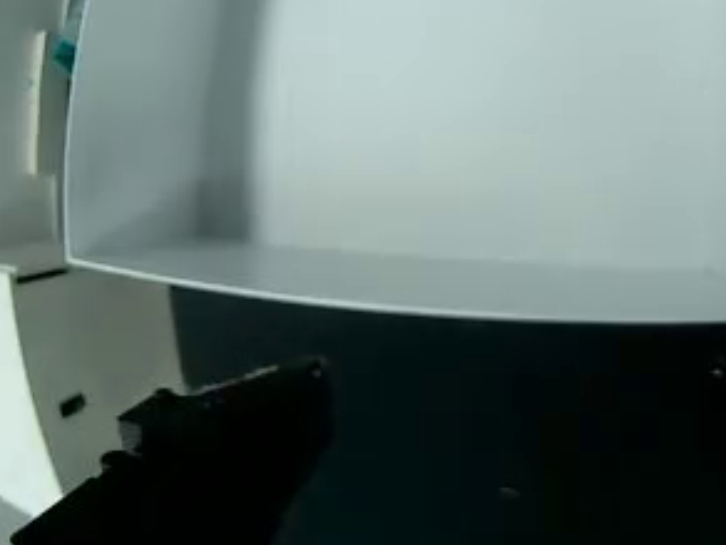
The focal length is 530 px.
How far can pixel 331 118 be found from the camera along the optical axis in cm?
35.0

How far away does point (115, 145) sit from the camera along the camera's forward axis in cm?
28.6

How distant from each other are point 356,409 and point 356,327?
0.210 ft

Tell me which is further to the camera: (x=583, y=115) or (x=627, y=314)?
(x=583, y=115)

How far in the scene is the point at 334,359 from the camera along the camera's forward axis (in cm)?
38.1

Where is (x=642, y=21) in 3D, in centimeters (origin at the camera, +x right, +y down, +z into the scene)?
(17.9, -16.5, 28.1)

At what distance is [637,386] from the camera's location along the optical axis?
12.84 inches

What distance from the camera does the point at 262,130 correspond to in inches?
14.38

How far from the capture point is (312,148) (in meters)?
0.357

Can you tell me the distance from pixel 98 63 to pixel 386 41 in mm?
191

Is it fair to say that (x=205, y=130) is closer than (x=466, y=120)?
No

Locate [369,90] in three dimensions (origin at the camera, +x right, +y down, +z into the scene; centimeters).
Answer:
(0.1, -12.0, 33.9)

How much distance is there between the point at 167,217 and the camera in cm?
35.0

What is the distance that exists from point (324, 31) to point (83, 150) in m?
0.185

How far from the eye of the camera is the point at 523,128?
0.316 m

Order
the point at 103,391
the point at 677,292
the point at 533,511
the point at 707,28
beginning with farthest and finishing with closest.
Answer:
the point at 103,391 > the point at 533,511 > the point at 707,28 > the point at 677,292

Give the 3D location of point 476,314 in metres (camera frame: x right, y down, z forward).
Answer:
(0.045, 0.018, 0.211)

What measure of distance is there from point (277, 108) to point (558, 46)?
0.653 feet

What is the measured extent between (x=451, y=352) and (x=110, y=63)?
28.4 centimetres

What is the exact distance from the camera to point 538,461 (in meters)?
0.355

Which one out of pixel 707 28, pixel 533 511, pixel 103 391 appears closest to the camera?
pixel 707 28

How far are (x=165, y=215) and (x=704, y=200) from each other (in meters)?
0.368
